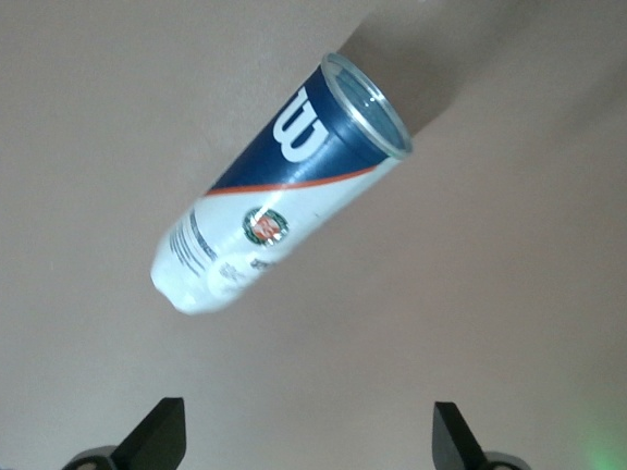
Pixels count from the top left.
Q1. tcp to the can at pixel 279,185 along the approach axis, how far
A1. Approx. 9.4 centimetres

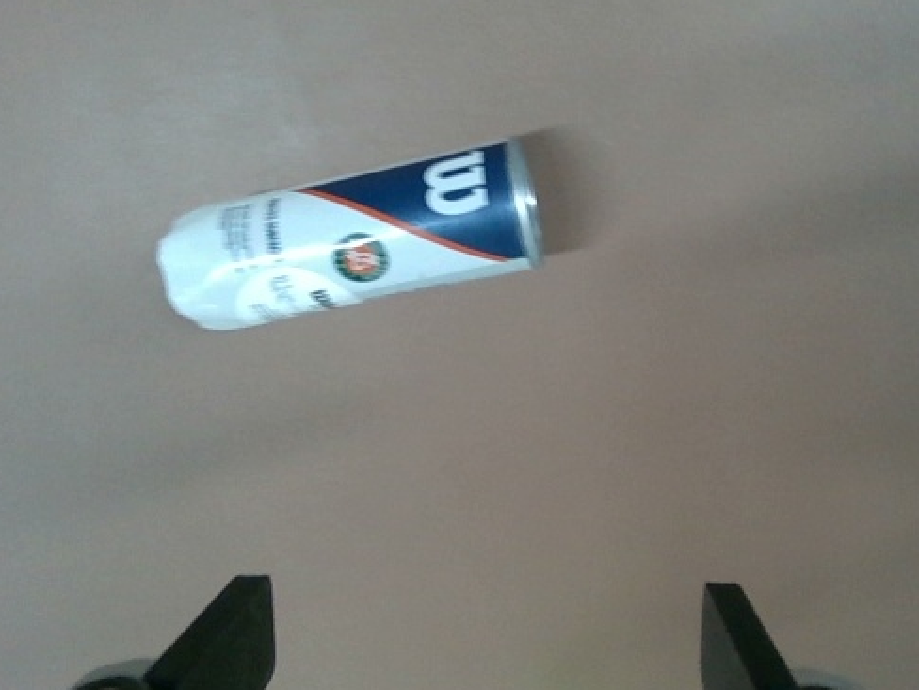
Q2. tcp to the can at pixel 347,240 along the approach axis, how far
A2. Approx. 23.8 centimetres

